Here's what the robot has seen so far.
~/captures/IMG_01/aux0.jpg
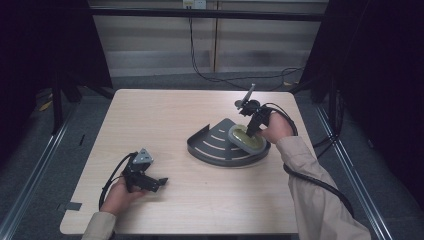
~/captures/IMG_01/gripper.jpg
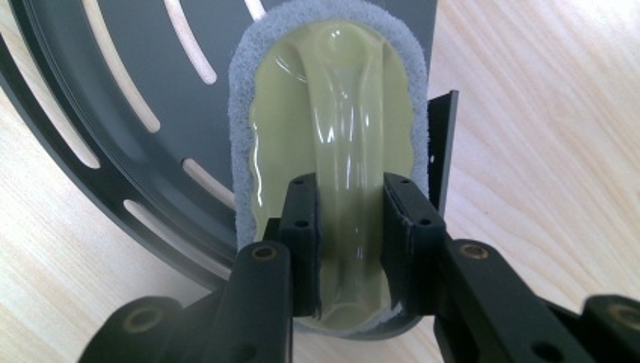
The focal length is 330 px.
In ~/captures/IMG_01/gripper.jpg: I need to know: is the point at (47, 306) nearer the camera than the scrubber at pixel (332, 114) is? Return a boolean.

false

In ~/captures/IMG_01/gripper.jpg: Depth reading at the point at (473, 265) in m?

0.067

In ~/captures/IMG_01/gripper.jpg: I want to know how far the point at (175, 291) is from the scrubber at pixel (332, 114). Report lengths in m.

0.155

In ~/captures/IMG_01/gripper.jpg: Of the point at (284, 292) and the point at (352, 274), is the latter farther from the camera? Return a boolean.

true

